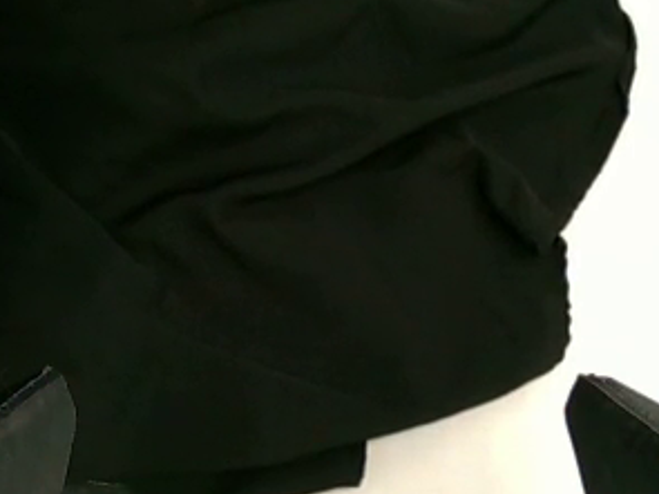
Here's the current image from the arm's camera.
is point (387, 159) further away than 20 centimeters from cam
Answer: Yes
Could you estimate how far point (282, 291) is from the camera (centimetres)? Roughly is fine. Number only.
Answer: 36
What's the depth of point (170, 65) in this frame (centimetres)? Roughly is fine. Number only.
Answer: 36
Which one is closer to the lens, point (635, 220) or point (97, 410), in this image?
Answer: point (97, 410)
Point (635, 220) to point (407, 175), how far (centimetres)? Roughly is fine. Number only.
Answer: 12
